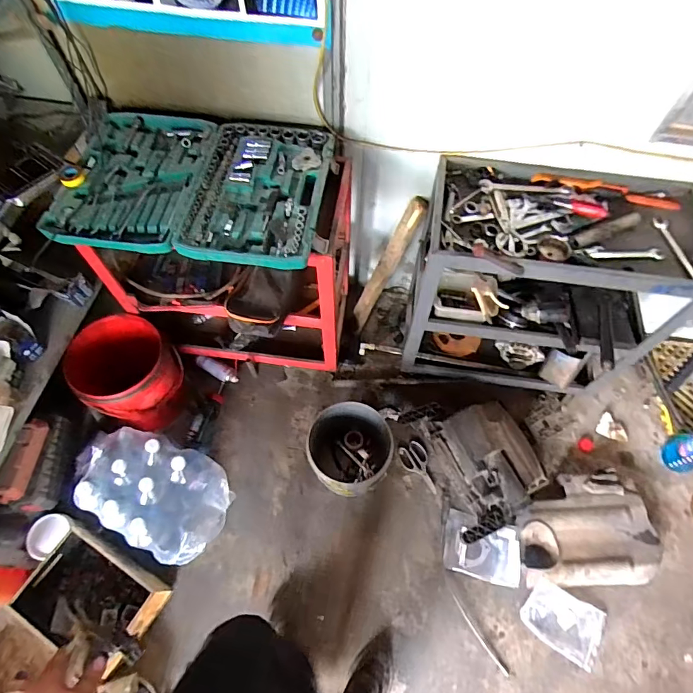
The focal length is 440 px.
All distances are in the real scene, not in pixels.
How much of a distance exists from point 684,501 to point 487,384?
2.161 feet

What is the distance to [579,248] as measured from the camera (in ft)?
3.473

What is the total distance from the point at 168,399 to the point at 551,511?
121.7 cm

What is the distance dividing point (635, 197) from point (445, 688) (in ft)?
4.557

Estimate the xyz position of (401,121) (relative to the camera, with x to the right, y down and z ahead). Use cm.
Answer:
(14.5, -59.7, 115.7)

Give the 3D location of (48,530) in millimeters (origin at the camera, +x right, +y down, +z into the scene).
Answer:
(-767, 474, 1123)

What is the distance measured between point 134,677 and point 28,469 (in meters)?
0.579

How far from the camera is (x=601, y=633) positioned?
1189 millimetres

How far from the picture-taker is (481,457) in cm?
128.1

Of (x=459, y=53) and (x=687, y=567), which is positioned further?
(x=687, y=567)

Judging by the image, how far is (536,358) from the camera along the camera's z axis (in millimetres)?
1432

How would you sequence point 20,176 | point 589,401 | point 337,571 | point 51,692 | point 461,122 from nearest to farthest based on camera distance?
point 51,692 < point 20,176 < point 461,122 < point 337,571 < point 589,401

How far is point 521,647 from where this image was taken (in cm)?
119.4

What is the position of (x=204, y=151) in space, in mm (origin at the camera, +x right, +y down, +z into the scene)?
(-361, -496, 1106)

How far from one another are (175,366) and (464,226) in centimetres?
92.5

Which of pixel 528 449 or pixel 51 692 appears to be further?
pixel 528 449

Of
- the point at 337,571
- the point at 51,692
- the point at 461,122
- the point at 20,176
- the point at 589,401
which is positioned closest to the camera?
the point at 51,692

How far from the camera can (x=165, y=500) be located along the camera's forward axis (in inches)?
45.42

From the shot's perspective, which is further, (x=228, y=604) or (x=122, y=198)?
(x=228, y=604)

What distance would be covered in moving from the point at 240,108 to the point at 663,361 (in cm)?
160.7

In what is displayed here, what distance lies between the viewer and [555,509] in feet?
4.363

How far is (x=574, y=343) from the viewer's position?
117.9cm

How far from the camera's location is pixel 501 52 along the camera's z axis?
3.464 feet
